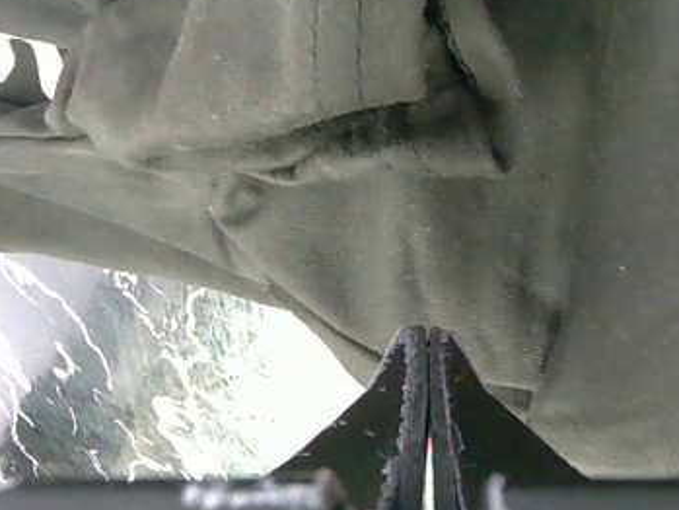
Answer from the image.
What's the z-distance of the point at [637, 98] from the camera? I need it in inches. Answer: 4.9 inches.
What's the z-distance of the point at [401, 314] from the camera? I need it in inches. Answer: 6.6 inches.
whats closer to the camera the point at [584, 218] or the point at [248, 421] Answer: The point at [584, 218].
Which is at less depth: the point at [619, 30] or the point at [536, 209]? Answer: The point at [619, 30].
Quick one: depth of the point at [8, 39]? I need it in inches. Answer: 8.8 inches.
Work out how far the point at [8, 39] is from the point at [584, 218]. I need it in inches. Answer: 6.7 inches.
